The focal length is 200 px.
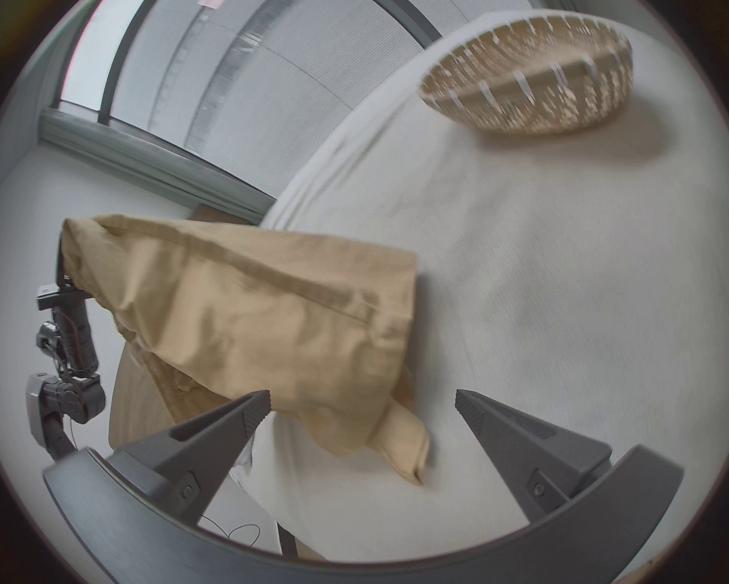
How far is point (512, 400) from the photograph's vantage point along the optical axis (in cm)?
9.9

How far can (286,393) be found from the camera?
0.108m

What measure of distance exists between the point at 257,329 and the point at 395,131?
1.437ft

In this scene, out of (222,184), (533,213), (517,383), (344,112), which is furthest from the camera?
(222,184)

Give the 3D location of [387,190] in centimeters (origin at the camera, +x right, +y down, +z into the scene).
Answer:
(3.5, -15.4, 28.4)

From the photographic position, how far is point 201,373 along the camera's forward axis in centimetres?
11.3

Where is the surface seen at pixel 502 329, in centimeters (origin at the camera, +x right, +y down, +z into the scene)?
(9.5, 2.6, 12.1)

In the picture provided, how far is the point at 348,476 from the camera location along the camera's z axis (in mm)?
162

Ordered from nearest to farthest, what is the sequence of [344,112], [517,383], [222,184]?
1. [517,383]
2. [344,112]
3. [222,184]

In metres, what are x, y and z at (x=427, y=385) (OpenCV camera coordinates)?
(0.051, 0.075, 0.148)

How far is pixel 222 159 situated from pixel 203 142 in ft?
0.593

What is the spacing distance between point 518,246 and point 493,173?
0.086 meters

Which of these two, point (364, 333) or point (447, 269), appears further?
point (447, 269)

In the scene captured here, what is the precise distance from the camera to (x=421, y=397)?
148mm

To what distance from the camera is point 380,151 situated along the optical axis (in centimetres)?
35.3

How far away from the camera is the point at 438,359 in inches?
5.88

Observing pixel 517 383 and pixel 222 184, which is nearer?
pixel 517 383

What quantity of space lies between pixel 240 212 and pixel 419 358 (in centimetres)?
153.6

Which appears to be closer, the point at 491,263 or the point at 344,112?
the point at 491,263

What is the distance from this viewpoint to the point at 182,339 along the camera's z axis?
117mm

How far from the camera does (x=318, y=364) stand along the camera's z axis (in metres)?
0.113

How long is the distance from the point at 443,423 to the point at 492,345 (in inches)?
2.65

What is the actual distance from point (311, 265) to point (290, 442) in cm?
28.2
